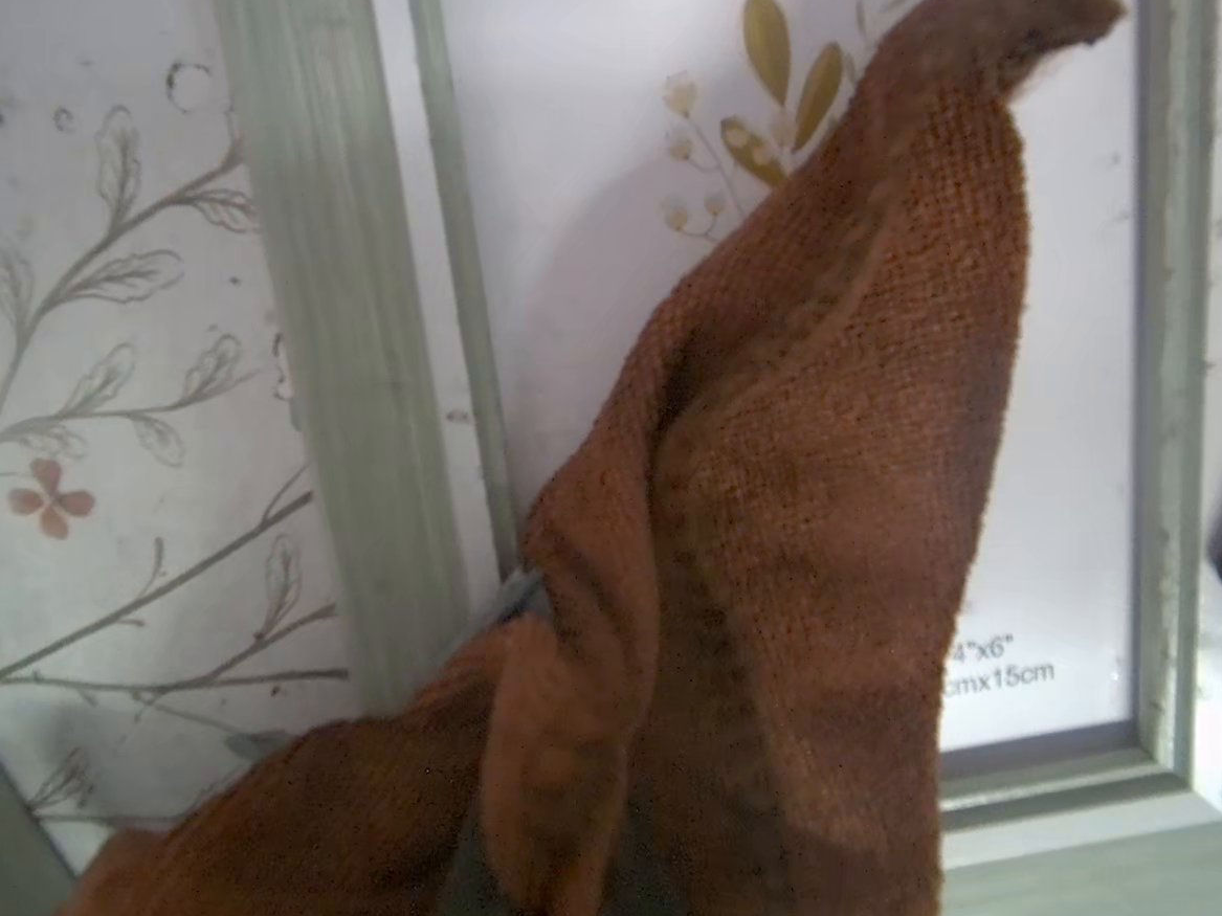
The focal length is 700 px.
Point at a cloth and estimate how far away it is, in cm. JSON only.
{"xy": [749, 539], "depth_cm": 8.8}
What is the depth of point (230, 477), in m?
0.106
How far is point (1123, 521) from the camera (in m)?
0.109
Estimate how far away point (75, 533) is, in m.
0.107
